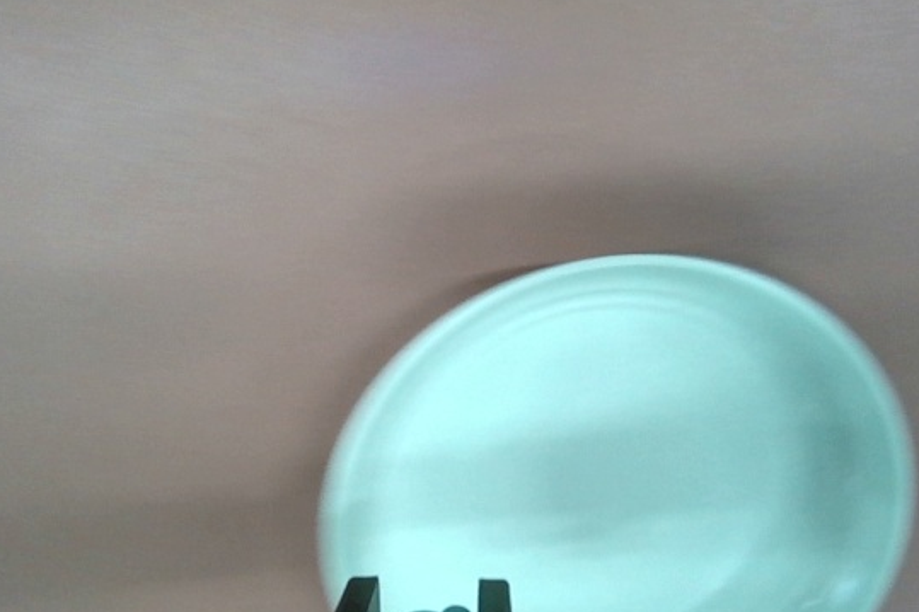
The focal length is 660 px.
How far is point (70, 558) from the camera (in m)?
0.253
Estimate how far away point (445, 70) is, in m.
0.200
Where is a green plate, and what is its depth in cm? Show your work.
Position in the image: (653, 440)
Endpoints: (369, 389), (904, 548)
Apparent span = √((904 − 369)² + (548 − 389)²) = 558 px
Real span ≈ 19.4 cm
Depth = focal length × real span ÷ apparent span = 660 × 19.4 ÷ 558 = 22.9 cm
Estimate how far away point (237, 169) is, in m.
0.208
